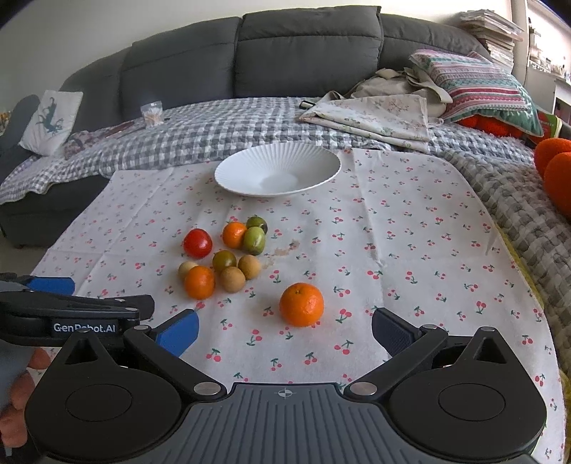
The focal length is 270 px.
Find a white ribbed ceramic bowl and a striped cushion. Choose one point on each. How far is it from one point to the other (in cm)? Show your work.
White ribbed ceramic bowl: at (272, 170), depth ≈ 48.4 cm
Striped cushion: at (476, 84), depth ≈ 48.1 cm
Gap across the image ≈ 61.9 cm
Depth gap = 48.4 − 48.1 = 0.3 cm
Distance = √(gap across the image² + depth gap²) = √(61.9² + 0.3²) = 61.9 cm
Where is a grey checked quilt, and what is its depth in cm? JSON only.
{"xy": [199, 132], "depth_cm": 56.7}
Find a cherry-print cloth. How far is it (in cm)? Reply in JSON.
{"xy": [399, 234], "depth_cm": 33.4}
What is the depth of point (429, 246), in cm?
30.7
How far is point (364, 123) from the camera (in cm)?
52.7
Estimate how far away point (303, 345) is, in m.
0.229
